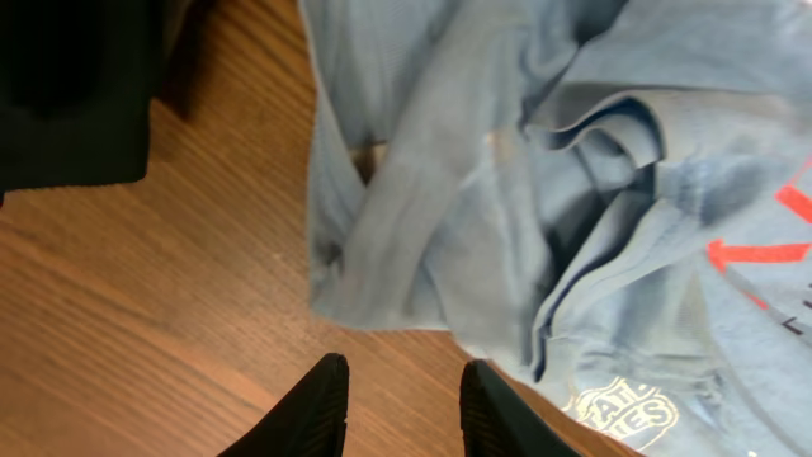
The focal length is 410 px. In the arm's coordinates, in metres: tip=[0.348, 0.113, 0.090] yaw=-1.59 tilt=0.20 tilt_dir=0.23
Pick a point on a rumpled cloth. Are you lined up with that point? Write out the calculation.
Rumpled cloth: at (508, 191)
Where the gripper would land: (415, 247)
Error right in the image ≈ 0.038 m
Error up in the image ≈ 0.030 m
Image right, in the arm's axes = (cos(yaw), sin(yaw)) = (cos(-1.59), sin(-1.59)) = (-0.019, -1.000)
Image up, in the arm's axes = (-sin(yaw), cos(yaw)) = (1.000, -0.019)
Move = error right * image right + error up * image up = 0.038 * (-0.019, -1.000) + 0.030 * (1.000, -0.019) = (0.029, -0.039) m
Goal = tip + move = (0.348, 0.113) + (0.029, -0.039) = (0.377, 0.074) m
Distance to move = sqrt(0.029^2 + (-0.039)^2) = 0.049 m
Lined up (within 0.02 m)? 0.049 >= 0.02, so no
